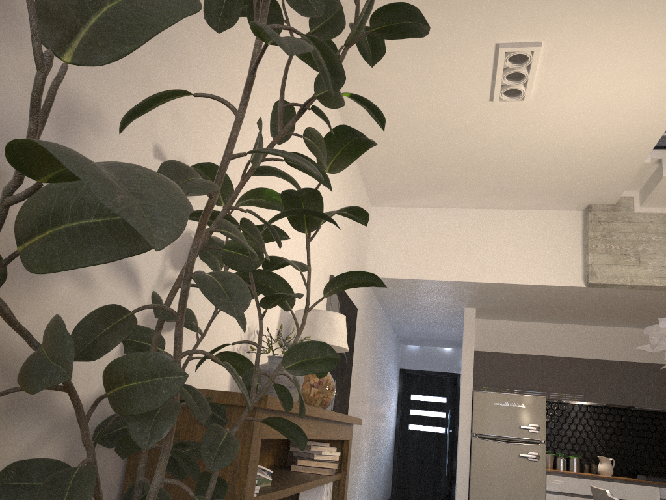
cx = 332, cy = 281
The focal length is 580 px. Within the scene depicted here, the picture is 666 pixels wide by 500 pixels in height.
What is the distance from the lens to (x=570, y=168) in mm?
5148

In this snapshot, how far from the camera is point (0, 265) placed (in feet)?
2.29

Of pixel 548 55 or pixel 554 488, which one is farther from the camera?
pixel 554 488

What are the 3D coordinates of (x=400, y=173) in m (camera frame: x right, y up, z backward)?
(0.65, 1.05, -5.59)

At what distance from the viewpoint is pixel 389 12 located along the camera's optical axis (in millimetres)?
1443

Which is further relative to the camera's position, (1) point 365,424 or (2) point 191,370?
(1) point 365,424

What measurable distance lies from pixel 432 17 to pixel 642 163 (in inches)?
101

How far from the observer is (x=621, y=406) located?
7071mm

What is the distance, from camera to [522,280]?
5940 mm

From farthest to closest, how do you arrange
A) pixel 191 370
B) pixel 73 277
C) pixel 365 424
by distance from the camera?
pixel 365 424, pixel 191 370, pixel 73 277

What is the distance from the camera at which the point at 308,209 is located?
163 cm

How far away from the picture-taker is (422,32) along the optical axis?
4.72ft

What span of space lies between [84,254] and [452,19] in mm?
3381

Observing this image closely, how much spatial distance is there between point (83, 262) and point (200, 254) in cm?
162

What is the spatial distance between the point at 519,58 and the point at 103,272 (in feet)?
10.3

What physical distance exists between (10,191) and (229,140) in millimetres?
467

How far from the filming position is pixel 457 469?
266 inches

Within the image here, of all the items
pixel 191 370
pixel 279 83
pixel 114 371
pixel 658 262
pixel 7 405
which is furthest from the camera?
pixel 658 262

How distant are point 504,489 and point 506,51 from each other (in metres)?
4.84

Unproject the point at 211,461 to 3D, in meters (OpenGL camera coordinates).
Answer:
(-0.27, -0.40, -1.27)

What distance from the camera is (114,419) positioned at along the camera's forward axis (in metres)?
1.29

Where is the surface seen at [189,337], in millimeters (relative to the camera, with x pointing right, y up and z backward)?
(-558, -217, -2239)

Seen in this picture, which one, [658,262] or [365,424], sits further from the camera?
[365,424]
